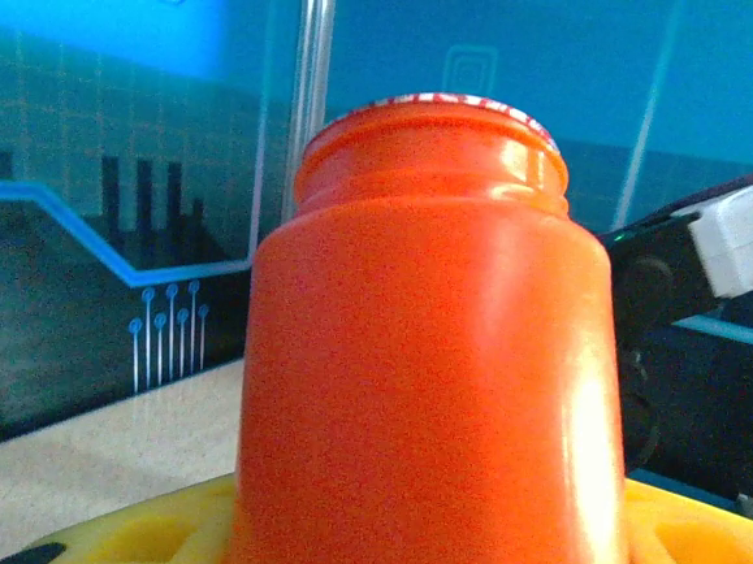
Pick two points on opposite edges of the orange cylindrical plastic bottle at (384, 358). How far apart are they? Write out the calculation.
Actual span ≈ 4.6 cm
Edges: (246, 358), (614, 358)
Span in pixels = 614 - 246 = 368 px
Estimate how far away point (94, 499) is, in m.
0.460
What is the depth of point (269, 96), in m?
0.759
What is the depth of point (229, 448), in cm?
57.0
